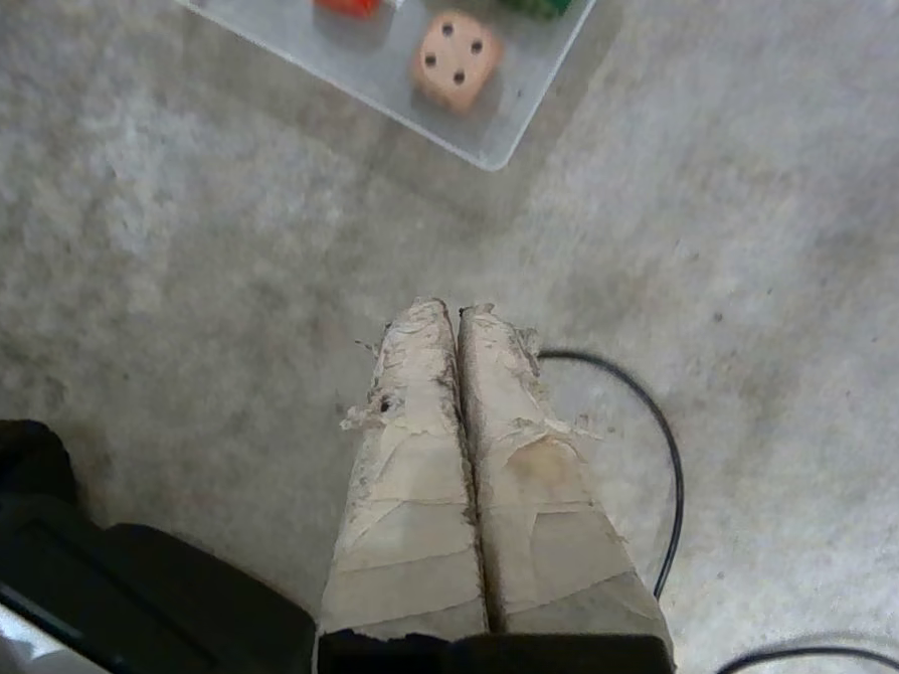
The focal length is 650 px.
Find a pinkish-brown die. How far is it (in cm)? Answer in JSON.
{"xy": [460, 51], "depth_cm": 40.6}
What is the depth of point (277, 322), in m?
0.501
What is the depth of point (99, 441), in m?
0.529
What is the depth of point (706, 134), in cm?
45.6
